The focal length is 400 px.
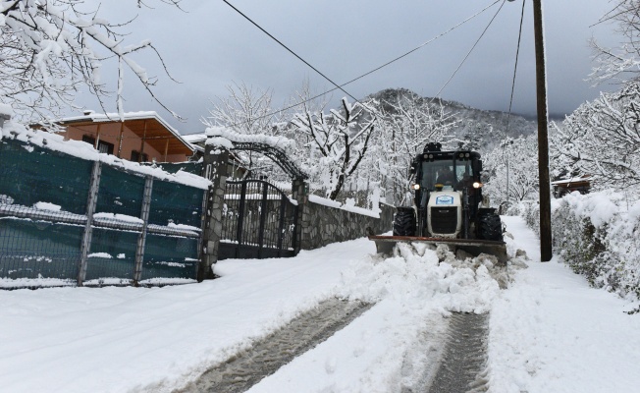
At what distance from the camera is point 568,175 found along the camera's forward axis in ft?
115

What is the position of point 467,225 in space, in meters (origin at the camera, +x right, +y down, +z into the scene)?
(3.32, 0.65, 8.91)

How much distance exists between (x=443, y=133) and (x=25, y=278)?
27.8m

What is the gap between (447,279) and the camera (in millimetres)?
6441

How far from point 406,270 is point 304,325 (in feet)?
9.42

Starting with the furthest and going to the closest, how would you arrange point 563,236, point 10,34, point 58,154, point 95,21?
point 563,236, point 10,34, point 58,154, point 95,21

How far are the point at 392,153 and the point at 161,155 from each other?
16.2 m

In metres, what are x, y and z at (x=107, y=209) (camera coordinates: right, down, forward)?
(-3.32, 0.21, 6.20)

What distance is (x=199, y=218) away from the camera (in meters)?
8.04

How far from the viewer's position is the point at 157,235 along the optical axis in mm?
7086

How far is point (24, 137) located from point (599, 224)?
8516 mm

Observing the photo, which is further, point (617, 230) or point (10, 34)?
point (10, 34)

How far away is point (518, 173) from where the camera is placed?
5184 centimetres

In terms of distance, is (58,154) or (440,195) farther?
(440,195)

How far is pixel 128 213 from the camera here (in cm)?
655

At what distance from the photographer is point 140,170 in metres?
6.79

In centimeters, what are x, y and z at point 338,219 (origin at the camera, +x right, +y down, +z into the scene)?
(72, 91, 1568)

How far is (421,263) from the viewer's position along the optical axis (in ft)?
24.0

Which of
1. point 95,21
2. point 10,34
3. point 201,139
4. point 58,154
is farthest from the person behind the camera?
point 201,139

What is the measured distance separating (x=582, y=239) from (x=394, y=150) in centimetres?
2131

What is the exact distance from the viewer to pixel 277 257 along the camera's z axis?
1101 cm

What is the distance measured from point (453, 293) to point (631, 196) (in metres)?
4.56

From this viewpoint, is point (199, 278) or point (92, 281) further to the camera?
point (199, 278)
